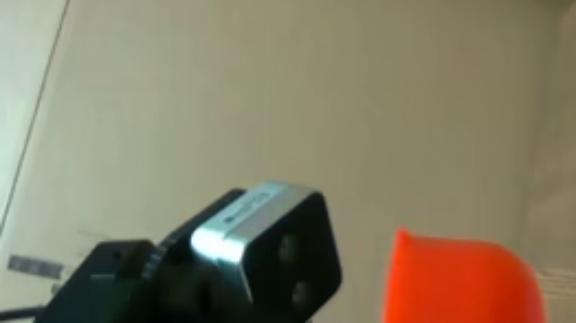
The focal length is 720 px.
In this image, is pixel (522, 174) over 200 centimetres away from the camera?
No
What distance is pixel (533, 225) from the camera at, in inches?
Depth: 36.4 inches.
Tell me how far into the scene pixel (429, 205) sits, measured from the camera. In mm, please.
Somewhere near 993 millimetres.
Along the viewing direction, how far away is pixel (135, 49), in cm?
Around 101.3 centimetres.
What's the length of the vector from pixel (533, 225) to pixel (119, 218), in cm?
It's about 55.2 centimetres.
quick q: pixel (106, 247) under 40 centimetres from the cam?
Yes
